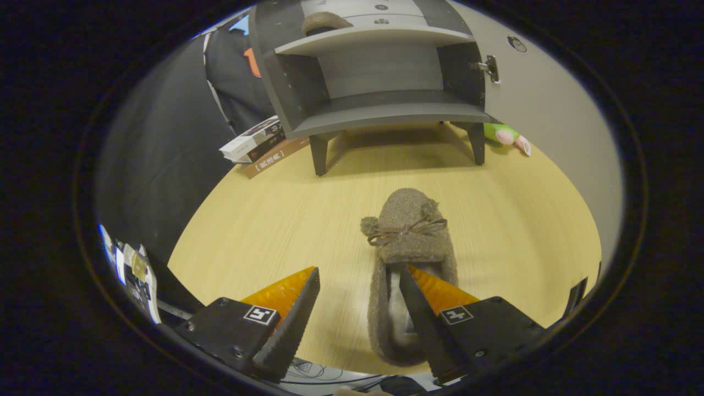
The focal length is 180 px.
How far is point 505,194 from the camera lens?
0.235 meters

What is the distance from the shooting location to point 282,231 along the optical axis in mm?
282

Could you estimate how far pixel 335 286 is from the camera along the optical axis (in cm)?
19.3

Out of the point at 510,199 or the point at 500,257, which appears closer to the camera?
the point at 500,257

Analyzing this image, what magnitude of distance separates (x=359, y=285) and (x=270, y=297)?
4.76 inches

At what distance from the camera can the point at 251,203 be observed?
369 mm

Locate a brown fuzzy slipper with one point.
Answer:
[408,220]

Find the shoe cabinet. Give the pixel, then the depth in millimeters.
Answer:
(379,110), 250 millimeters

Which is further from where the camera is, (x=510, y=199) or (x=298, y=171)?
(x=298, y=171)

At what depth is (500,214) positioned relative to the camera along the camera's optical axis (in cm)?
21.0

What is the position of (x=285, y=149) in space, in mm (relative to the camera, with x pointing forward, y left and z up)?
(479, 215, 189)

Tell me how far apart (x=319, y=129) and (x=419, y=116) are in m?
0.151

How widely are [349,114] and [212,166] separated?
34.45 inches

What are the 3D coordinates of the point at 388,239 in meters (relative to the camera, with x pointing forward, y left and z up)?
(0.154, -0.026, -0.035)

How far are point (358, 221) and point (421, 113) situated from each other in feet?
0.668

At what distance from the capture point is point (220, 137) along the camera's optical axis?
0.682 m

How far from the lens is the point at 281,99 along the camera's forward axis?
22.2 cm

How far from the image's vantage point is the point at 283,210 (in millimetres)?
321

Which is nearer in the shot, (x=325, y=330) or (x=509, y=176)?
(x=325, y=330)
